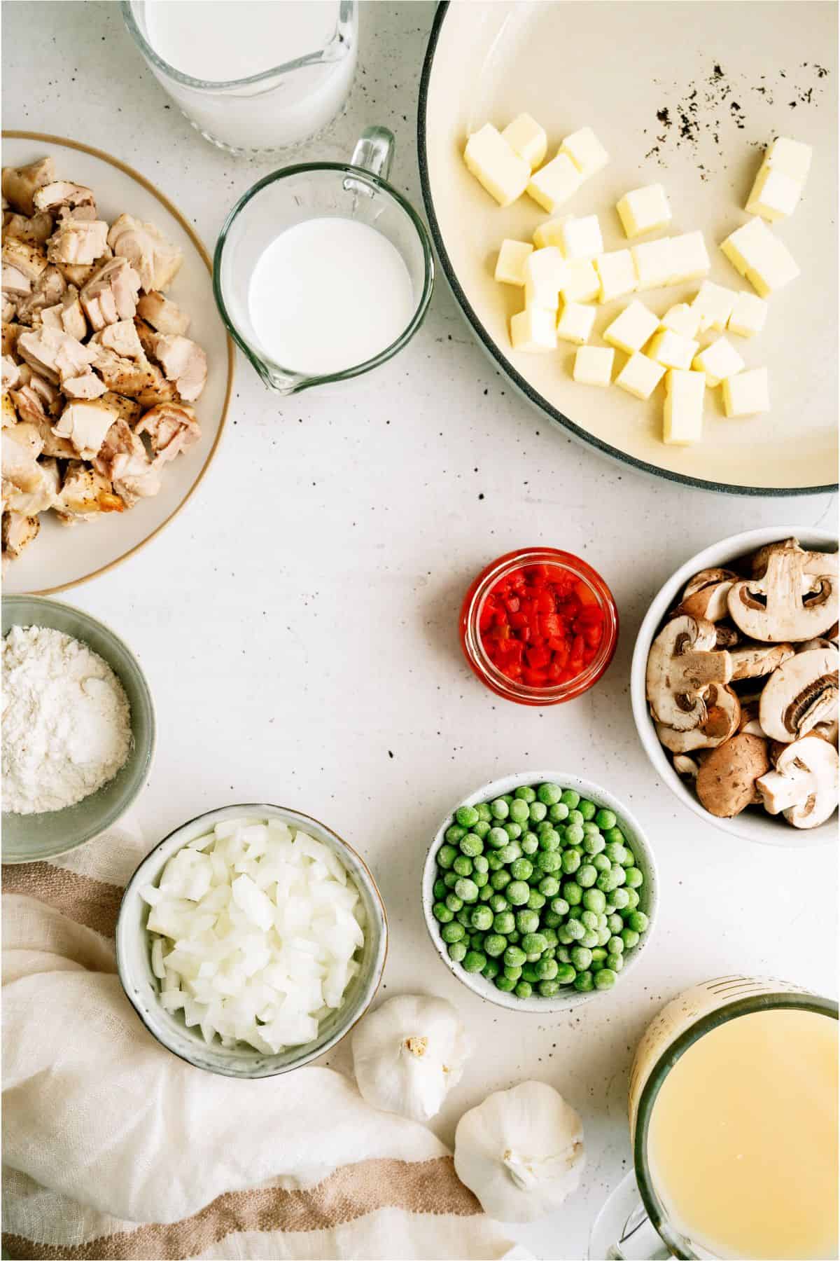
camera to the sliced mushroom at pixel x=684, y=672 distance pls
[A] 15.5 centimeters
[B] 28.3 centimeters
[C] 94.0 centimeters
[D] 51.6 centimeters
D
Please tell me the depth of the speckled bowl of peas at pixel x=539, y=892 as seen from the camera.
[A] 51.9 centimeters
[B] 14.3 centimeters
[C] 27.2 centimeters
A
Find the distance between the ceramic bowl of onion at pixel x=252, y=941 and the camera.
[A] 137.4 centimeters
[B] 83.4 centimeters
[C] 50.7 centimeters
C
Can you tell if the small glass jar is more than 20 centimeters away from the camera?
[A] Yes
[B] No
A
Let me know the depth of the glass measuring cup at pixel x=304, y=206.
[A] 53.2 centimeters
[B] 86.6 centimeters
A
More than 20 centimeters between the camera and pixel x=684, y=656?
[A] Yes
[B] No
A
What's the range from the camera to pixel x=662, y=185?
[A] 55.1 centimeters
[B] 218.4 centimeters
[C] 138.1 centimeters
[D] 87.2 centimeters
A
